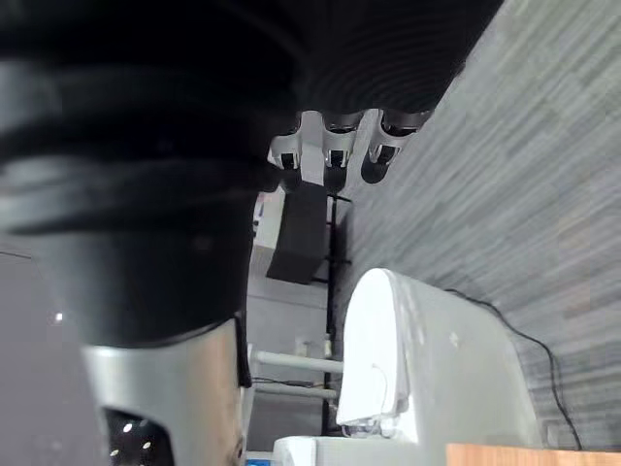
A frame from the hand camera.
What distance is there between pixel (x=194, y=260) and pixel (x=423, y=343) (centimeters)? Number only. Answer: 80
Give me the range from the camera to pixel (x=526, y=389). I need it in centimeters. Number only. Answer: 76
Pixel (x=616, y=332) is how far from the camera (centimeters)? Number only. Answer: 62
